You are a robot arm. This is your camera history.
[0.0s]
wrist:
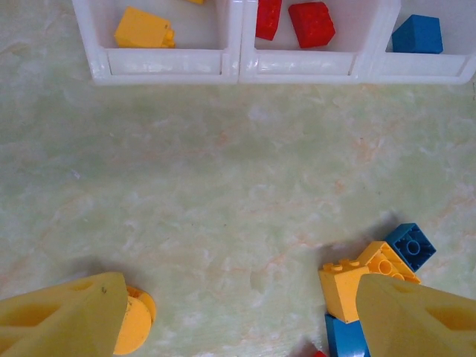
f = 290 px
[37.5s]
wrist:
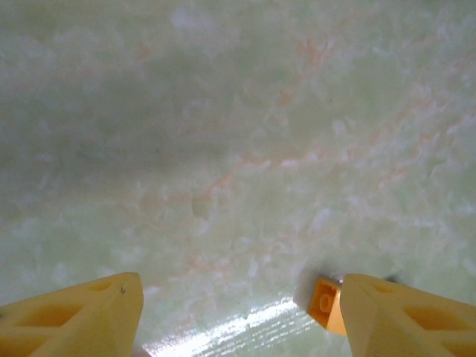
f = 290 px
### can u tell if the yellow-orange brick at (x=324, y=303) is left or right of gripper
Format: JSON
{"value": "right"}

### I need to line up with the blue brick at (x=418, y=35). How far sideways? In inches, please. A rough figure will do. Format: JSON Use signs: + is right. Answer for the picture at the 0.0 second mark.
{"right_in": 7}

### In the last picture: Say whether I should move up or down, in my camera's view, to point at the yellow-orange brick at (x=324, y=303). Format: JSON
{"value": "down"}

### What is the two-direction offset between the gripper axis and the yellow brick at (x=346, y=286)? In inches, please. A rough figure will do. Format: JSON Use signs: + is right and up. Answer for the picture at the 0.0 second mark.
{"right_in": 3, "up_in": -5}

